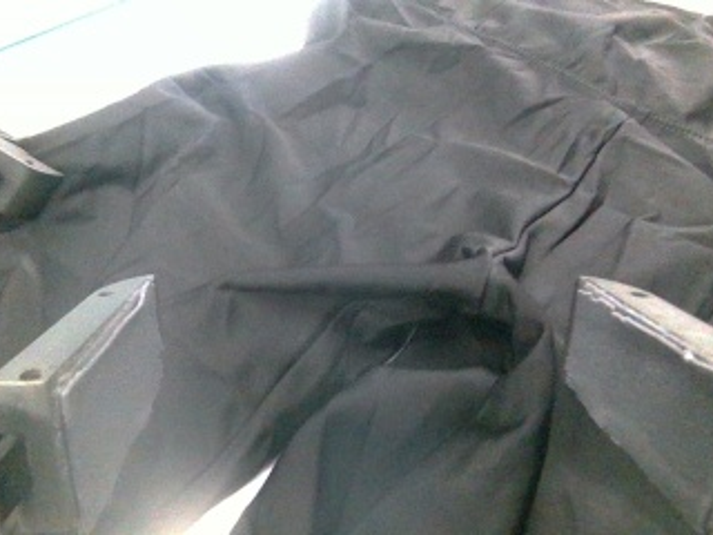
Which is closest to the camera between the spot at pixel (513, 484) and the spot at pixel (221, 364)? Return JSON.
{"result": "spot at pixel (513, 484)"}
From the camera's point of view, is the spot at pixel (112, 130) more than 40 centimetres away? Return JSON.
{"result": false}
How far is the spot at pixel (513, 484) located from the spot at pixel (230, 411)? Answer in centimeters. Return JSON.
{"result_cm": 8.2}
